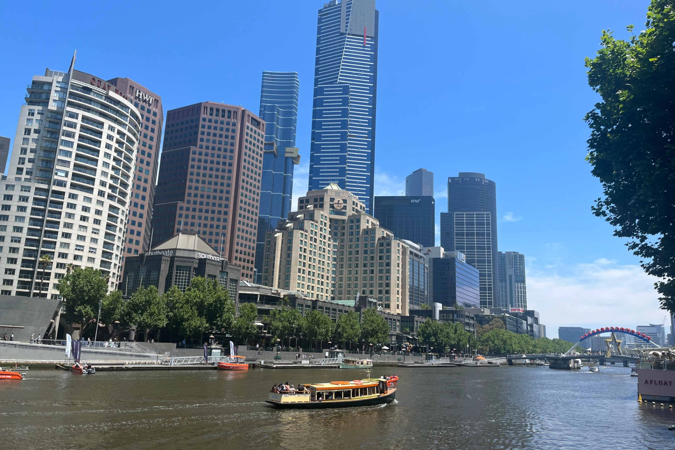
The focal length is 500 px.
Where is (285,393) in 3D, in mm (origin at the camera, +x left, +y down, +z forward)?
(6132, 19892, 59688)

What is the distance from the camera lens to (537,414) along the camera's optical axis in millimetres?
67312

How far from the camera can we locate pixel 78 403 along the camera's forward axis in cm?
5231

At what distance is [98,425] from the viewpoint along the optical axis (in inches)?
1729

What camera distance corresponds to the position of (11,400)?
171 feet

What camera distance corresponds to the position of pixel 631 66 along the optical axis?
50094 millimetres

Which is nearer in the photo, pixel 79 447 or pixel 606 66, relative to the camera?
pixel 79 447

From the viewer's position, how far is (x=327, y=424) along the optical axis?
2057 inches

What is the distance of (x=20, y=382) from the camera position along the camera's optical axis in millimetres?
66000

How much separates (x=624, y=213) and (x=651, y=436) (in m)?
22.3

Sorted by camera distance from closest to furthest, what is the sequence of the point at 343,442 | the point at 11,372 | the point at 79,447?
the point at 79,447, the point at 343,442, the point at 11,372

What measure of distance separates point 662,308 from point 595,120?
21.5 metres

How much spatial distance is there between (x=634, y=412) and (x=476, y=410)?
21435 millimetres

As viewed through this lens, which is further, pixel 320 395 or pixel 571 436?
pixel 320 395

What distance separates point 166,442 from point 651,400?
72.0 metres

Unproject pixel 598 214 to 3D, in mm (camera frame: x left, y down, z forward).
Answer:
(-28152, -1118, 54438)

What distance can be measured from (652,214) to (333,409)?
40666 mm

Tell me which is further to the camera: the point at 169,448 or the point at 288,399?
the point at 288,399

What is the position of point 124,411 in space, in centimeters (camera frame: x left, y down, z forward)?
(2125, 1861, 5047)

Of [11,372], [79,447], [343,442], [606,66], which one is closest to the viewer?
[79,447]

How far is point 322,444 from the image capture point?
141 feet

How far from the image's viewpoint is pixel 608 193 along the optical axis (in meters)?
53.8

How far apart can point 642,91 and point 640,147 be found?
6411 mm
